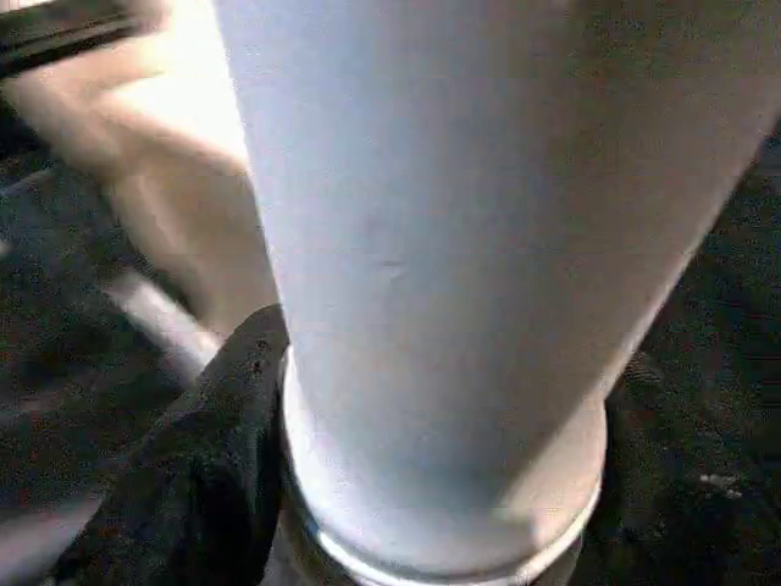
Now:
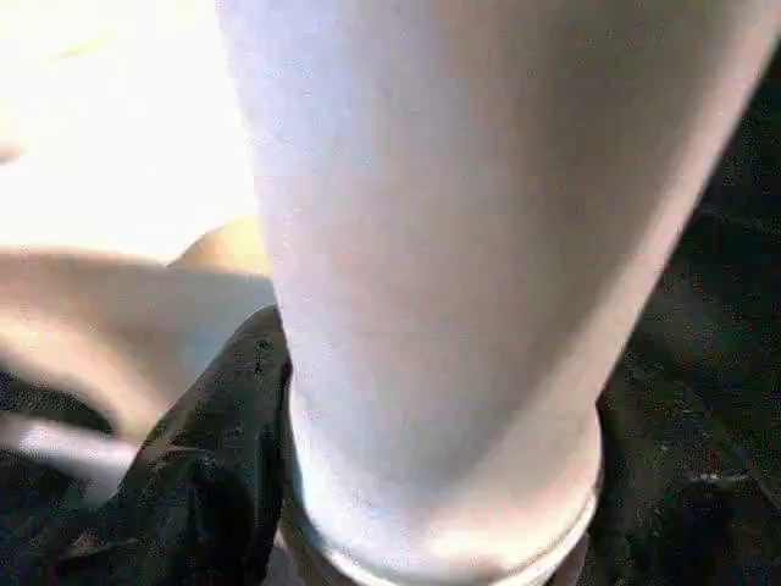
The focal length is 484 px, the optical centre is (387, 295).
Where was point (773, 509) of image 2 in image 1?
on the gripper
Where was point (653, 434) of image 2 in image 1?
on the gripper
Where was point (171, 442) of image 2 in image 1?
on the gripper
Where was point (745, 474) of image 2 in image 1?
on the gripper
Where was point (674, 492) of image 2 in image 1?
on the gripper
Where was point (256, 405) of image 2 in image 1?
on the gripper
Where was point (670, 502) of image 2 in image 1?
on the gripper
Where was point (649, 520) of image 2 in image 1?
on the gripper
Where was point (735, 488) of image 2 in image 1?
on the gripper
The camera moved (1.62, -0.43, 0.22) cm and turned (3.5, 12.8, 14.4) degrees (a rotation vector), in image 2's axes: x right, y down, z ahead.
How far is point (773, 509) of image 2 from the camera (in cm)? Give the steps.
Same point in image 1: it moves with the camera, so can't triangulate
Depth by eye ≈ 5.6 cm
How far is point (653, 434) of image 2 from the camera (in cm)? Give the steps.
Same point in image 1: it moves with the camera, so can't triangulate
Depth by eye ≈ 6.7 cm
